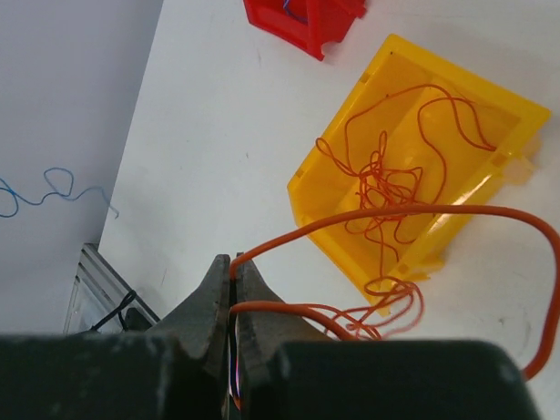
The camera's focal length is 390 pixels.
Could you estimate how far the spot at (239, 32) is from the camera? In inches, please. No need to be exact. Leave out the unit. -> 20
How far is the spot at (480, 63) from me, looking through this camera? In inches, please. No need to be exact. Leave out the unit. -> 13
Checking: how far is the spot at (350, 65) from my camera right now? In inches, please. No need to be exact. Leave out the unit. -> 16
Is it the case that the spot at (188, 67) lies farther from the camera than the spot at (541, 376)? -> Yes
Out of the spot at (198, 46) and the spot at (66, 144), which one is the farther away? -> spot at (66, 144)
